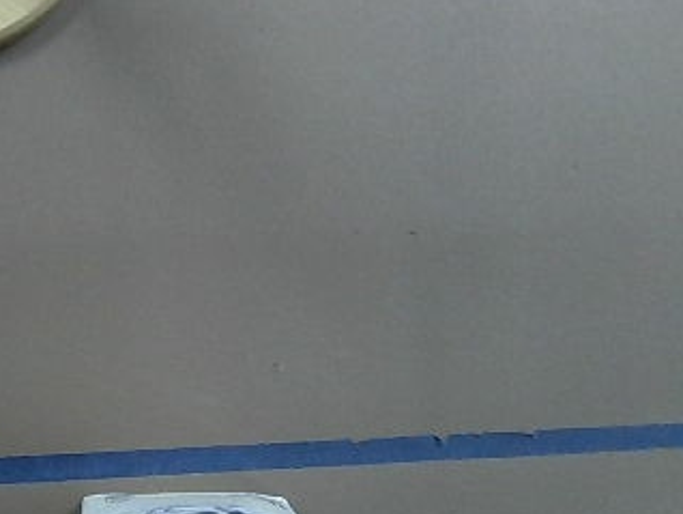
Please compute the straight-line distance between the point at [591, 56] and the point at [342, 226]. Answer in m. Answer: Looks like 0.115 m.
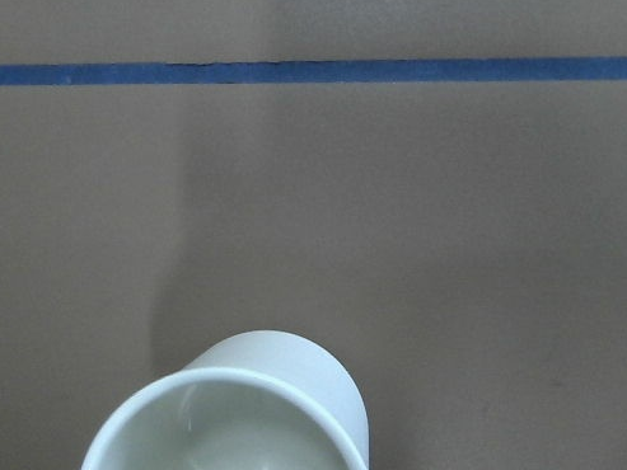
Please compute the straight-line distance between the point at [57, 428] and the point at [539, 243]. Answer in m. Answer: Looks like 0.237 m.
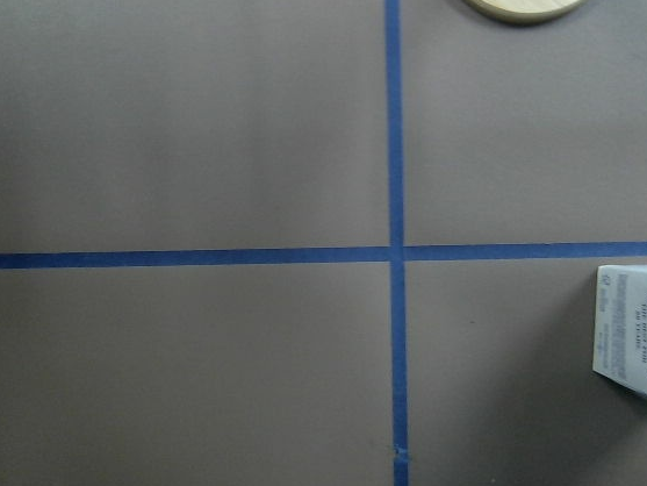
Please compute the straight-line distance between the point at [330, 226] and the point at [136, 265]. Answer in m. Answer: Looks like 0.130 m.
